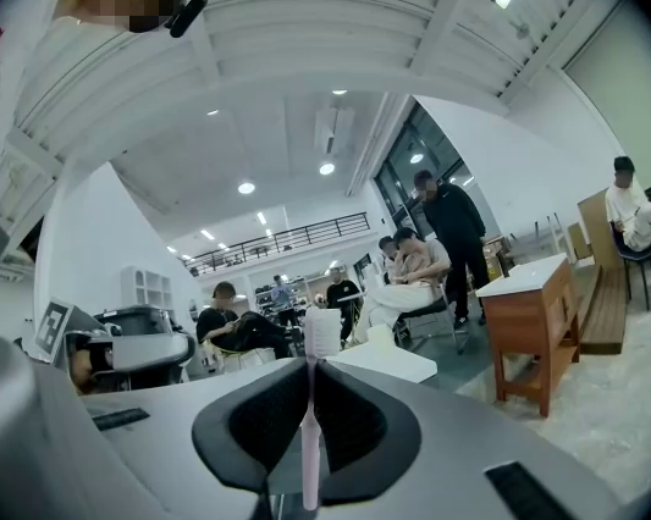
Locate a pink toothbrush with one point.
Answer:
(310, 441)

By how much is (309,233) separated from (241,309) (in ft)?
11.557

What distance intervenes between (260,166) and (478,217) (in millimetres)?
5944

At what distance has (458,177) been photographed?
132.30 inches

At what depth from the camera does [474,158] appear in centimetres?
254.0

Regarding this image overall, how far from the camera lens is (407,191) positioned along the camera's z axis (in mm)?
5123

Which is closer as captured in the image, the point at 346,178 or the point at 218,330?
the point at 218,330

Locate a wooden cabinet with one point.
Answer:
(535, 317)

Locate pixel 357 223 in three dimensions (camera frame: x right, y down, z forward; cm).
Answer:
(117.3, -132.9, 669.8)

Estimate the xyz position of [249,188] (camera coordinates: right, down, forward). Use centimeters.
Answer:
(-246.7, -236.2, 555.8)

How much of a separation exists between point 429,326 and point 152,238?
4660mm

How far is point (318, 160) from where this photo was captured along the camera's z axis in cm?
590.2

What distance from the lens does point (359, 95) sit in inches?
148.45

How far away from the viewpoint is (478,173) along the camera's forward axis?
101.92 inches

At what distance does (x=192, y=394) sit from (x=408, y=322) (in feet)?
7.524

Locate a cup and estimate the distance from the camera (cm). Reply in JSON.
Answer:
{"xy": [379, 336], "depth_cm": 62.5}

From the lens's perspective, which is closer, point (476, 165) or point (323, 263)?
point (476, 165)

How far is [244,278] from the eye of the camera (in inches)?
231.30

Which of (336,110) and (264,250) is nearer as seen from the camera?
(336,110)

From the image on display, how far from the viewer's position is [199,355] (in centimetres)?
254.6
